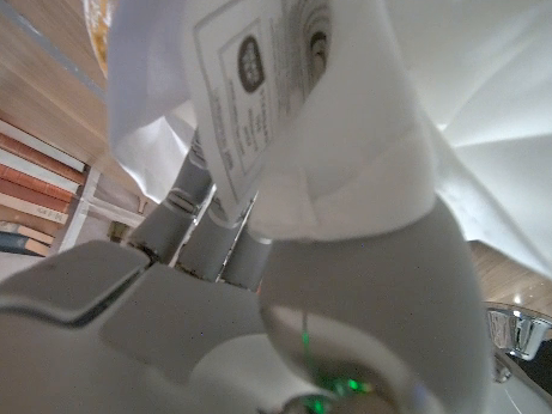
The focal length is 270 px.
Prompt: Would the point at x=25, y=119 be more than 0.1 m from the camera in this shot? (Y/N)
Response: Y

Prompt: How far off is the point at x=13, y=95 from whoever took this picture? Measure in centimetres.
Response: 20.3 cm

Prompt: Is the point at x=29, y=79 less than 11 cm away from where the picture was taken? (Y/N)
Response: N

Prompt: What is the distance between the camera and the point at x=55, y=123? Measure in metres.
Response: 0.227 m

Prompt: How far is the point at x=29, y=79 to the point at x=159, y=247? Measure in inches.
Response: 6.9 in

